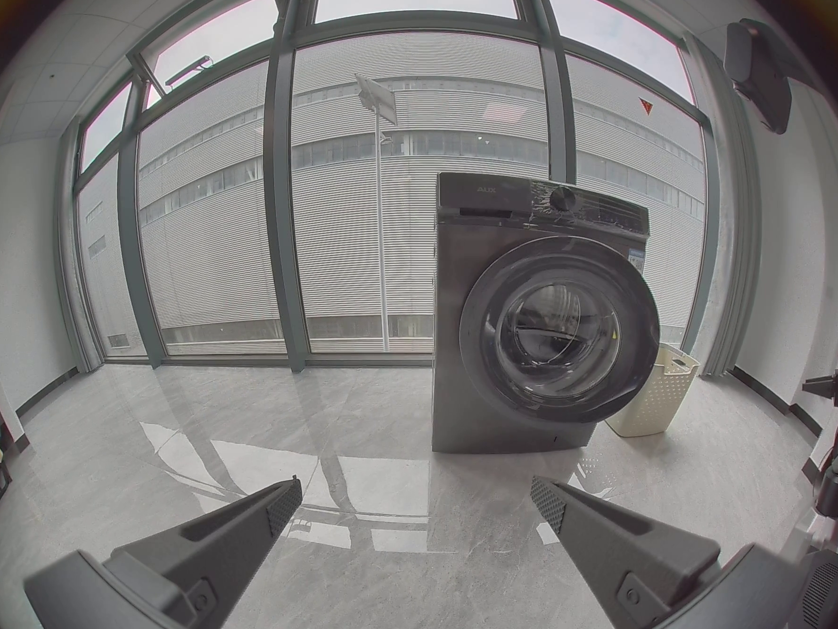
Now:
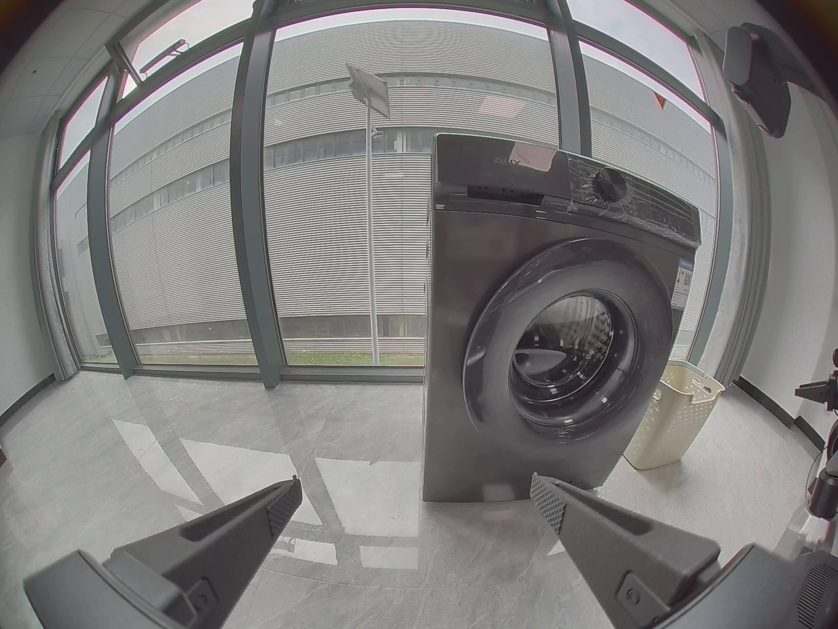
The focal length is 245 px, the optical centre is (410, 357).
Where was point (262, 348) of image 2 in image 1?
[291, 336]
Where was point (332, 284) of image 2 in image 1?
[353, 281]
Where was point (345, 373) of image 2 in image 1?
[363, 358]
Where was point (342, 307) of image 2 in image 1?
[361, 300]
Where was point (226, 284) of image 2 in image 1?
[257, 280]
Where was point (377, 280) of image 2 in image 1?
[392, 277]
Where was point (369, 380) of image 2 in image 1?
[384, 364]
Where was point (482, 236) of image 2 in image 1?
[470, 240]
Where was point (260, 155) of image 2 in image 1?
[289, 164]
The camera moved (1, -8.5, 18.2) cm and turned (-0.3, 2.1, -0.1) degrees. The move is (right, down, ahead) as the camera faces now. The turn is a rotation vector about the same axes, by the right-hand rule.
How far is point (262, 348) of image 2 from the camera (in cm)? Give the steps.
In image 1: (291, 336)
Lens distortion: too large to triangulate
Depth ≈ 110.1 cm
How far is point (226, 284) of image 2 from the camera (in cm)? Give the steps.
In image 1: (257, 280)
Lens distortion: too large to triangulate
Depth ≈ 109.8 cm
